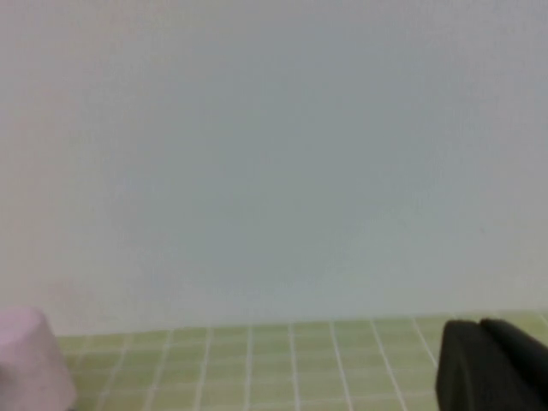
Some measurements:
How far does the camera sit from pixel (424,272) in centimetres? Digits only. 60.2
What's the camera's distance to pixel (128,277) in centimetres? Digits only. 60.3
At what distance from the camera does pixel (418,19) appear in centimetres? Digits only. 49.1
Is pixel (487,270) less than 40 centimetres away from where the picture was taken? No
